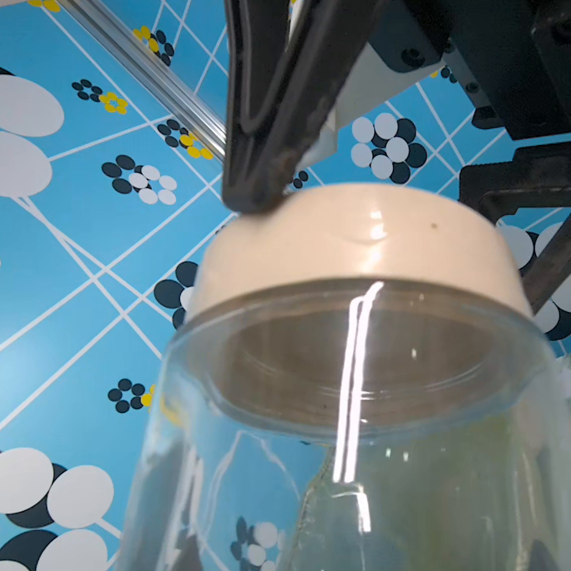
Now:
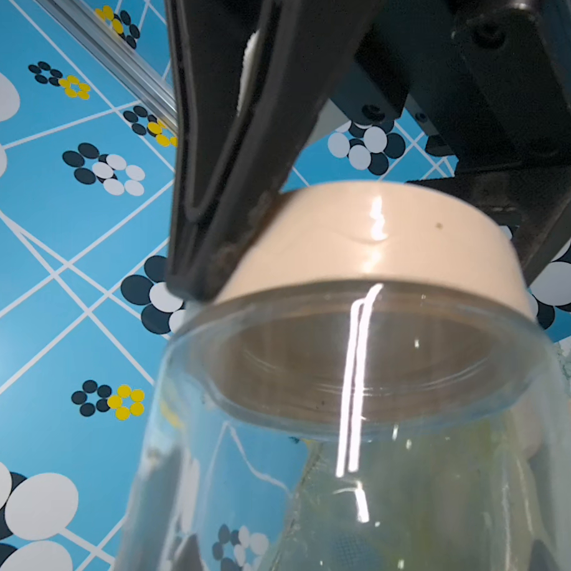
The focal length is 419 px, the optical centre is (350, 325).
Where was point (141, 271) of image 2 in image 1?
[172, 276]
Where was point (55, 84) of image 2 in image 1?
[95, 100]
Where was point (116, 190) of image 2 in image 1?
[150, 199]
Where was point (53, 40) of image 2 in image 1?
[94, 59]
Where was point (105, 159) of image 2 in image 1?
[140, 169]
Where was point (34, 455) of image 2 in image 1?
[74, 448]
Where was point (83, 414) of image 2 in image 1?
[118, 410]
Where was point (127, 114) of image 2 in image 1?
[161, 127]
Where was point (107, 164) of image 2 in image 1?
[142, 174]
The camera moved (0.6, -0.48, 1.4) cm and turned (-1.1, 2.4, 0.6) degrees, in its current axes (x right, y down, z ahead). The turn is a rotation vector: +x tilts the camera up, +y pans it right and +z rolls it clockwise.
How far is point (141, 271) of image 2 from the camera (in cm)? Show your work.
Match in image 1: (172, 276)
Lens distortion: small
Corrected for the turn = (172, 276) rotated by (1.1, -2.4, -0.6) degrees = (150, 269)
Parallax in x = 150 - 141 = 9 px, too small to triangulate
Depth by eye ≈ 54.8 cm
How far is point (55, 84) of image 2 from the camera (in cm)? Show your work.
Match in image 1: (95, 100)
Lens distortion: small, but non-square pixels can throw off triangulation
Depth by eye ≈ 56.9 cm
